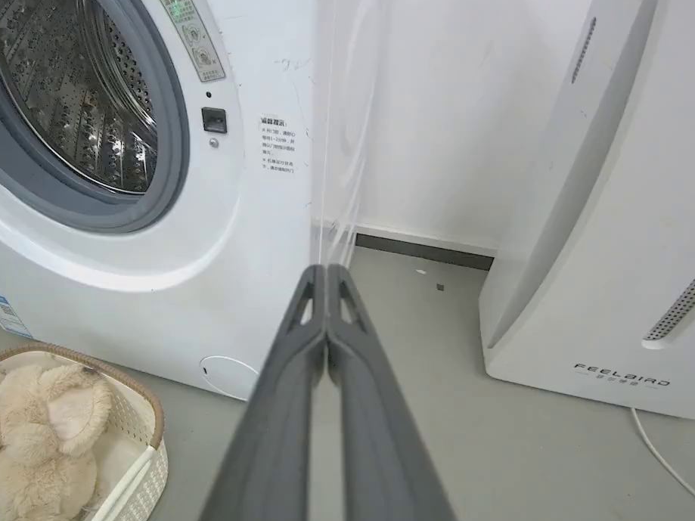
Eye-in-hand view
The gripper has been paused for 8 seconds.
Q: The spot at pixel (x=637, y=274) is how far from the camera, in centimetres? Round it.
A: Somewhere near 49cm.
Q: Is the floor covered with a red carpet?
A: No, the floor is plain and grey.
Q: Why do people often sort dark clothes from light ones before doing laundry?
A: Sorting them helps stop dye from the dark clothes staining the light ones.
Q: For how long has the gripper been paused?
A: 8 seconds
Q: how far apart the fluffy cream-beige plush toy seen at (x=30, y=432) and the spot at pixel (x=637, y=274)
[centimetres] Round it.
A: Somewhere around 78cm.
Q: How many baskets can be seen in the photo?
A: Just one
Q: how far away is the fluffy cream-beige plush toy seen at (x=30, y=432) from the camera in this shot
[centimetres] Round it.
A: Around 41cm.
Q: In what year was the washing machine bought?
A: Can't tell from the photo
